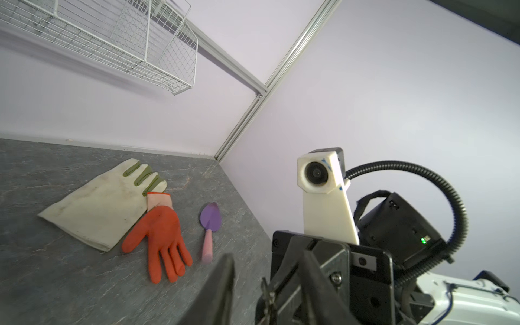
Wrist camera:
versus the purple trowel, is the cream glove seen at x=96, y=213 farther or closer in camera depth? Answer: closer
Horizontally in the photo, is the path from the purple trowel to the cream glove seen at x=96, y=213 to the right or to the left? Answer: left
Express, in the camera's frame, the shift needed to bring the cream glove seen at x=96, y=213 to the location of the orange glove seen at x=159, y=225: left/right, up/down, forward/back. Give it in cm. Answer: right 10.0 centimetres, down 4.1 centimetres, forward 5.7 centimetres
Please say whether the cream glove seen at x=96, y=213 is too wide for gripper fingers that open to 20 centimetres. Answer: no
